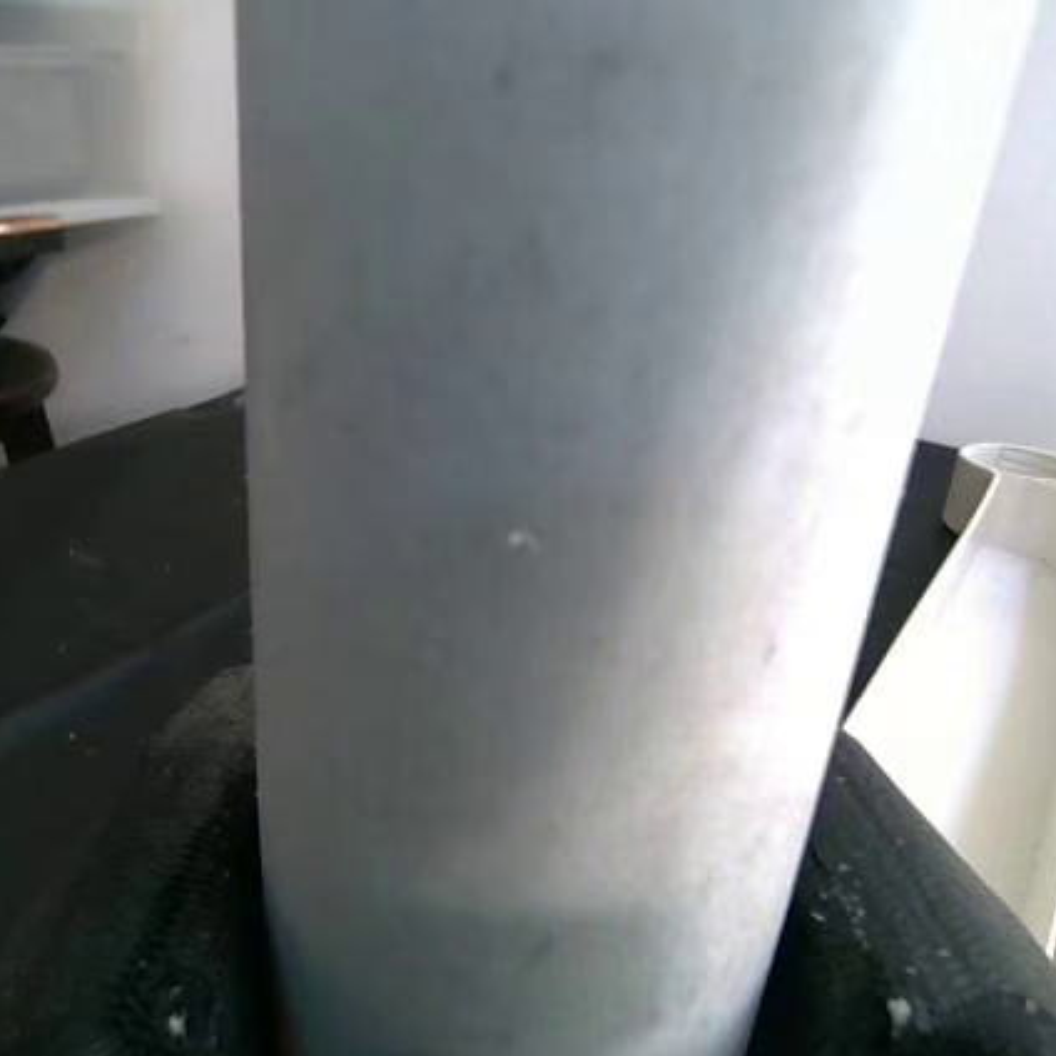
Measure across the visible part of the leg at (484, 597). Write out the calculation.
Actual span ≈ 3.5 cm
Opposite edges: (252, 597), (870, 597)
Span in pixels = 870 - 252 = 618 px
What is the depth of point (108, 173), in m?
0.753
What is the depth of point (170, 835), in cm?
6.5
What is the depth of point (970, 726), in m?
0.303
